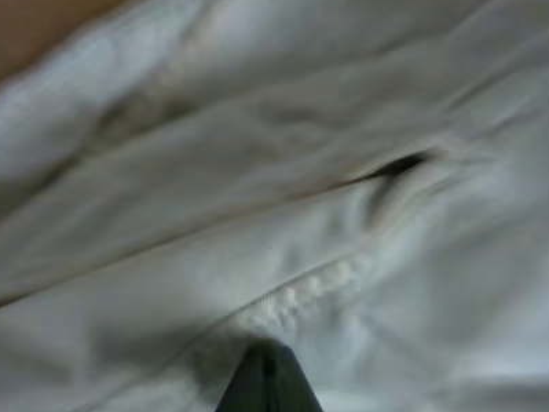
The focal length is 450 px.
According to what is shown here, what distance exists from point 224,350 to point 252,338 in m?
0.01

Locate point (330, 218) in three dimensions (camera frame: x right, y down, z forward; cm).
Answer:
(2.0, 0.4, 15.9)

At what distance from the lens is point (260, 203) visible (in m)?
0.16

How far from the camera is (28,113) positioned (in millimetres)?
161

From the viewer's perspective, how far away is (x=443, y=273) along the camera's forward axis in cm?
16.9

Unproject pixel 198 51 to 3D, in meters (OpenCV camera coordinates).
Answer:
(-0.028, -0.058, 0.169)

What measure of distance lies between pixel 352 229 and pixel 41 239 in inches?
4.37

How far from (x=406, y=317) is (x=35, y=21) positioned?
0.18 m

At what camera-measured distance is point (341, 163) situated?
16.5 centimetres

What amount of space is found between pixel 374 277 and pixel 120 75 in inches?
4.71

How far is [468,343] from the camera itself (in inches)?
6.53

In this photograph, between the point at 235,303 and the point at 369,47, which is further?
the point at 369,47

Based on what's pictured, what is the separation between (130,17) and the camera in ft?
0.55

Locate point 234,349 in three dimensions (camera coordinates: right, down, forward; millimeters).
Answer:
(-14, 50, 155)

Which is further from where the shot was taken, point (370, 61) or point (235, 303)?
point (370, 61)

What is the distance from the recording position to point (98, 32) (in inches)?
6.51

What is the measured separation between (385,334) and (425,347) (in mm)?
16

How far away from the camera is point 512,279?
169 millimetres

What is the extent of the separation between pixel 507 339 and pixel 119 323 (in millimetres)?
142

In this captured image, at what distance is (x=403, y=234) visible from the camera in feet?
0.54
